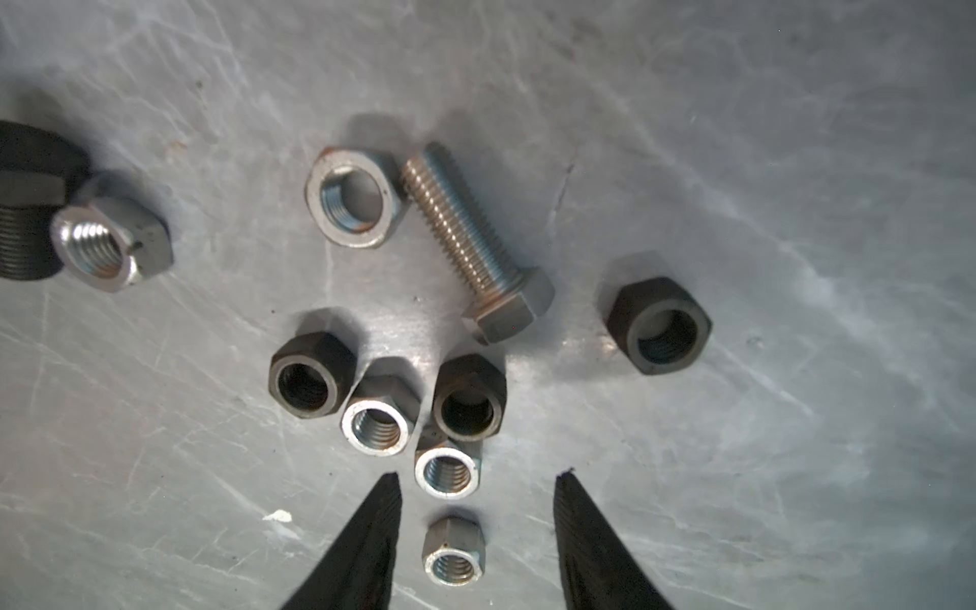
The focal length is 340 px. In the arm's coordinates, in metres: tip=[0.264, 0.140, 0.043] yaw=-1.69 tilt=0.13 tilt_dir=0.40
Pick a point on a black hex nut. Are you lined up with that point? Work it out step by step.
Black hex nut: pixel (469, 409)
Spot straight below the gripper: (484, 441)
Offset right in the picture ~ -0.006 m
Offset up in the picture ~ 0.005 m
Picture right, in the arm's axes = (cos(yaw), sin(yaw)) = (cos(-1.69), sin(-1.69)) = (-0.119, -0.993)
Picture up, in the arm's axes = (-sin(yaw), cos(yaw)) = (0.993, -0.119)
Move = offset right * picture right + offset up * picture up = -0.006 * (-0.119, -0.993) + 0.005 * (0.993, -0.119) = (0.006, 0.005) m
New position = tip + move = (0.264, 0.140) + (0.006, 0.005) = (0.270, 0.145) m
Length of the move = sqrt(0.006**2 + 0.005**2) = 0.008 m
Lined up (within 0.02 m)? 0.008 < 0.02, so yes
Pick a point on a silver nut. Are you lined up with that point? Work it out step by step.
Silver nut: pixel (452, 555)
Spot straight below the gripper: (484, 441)
Offset right in the picture ~ -0.014 m
Offset up in the picture ~ -0.066 m
Picture right, in the arm's axes = (cos(yaw), sin(yaw)) = (cos(-1.69), sin(-1.69)) = (-0.119, -0.993)
Picture up, in the arm's axes = (-sin(yaw), cos(yaw)) = (0.993, -0.119)
Move = offset right * picture right + offset up * picture up = -0.014 * (-0.119, -0.993) + (-0.066) * (0.993, -0.119) = (-0.064, 0.022) m
New position = tip + move = (0.264, 0.140) + (-0.064, 0.022) = (0.200, 0.162) m
Length of the move = sqrt((-0.064)**2 + 0.022**2) = 0.068 m
Lined up (within 0.02 m)? 0.068 >= 0.02, so no
